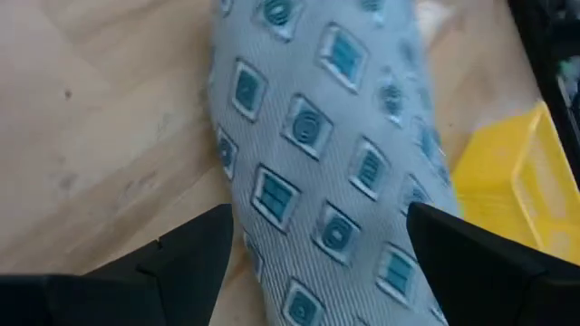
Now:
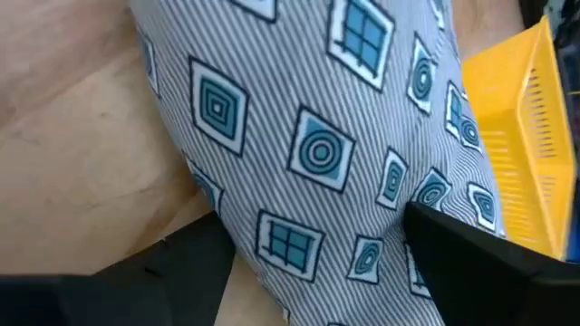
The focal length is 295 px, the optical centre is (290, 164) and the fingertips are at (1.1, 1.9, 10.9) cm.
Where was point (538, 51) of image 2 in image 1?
[538, 130]
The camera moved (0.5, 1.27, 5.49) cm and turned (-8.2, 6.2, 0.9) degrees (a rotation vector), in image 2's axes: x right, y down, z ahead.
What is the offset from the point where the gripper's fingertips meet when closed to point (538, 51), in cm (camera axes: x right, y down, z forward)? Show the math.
Match in image 1: (538, 130)
Lens distortion: small
With the camera's turn undone = (538, 130) rotated by (8.2, -6.2, -0.9) degrees = (493, 87)
Disparity in x = 493 − 538 = -45 px
Pixels from centre = 493 − 290 = 203 px
Depth = (focal length × move right − pixels from centre × move ahead) / disparity = (295 × 0.5 − 203 × 5.49) / (-45) = (147.5 − 1114.47) / (-45) = -966.97 / (-45) = 21.5 cm
Right of the camera ≈ 18.3 cm
Down from the camera ≈ -8.3 cm
From the fingertips = (right, down, depth) − fingertips = (18.3, -8.3, 21.5) − (1.1, 1.9, 10.9) = (17.2, -10.2, 10.6) cm
Is that point where the fingertips would close? no
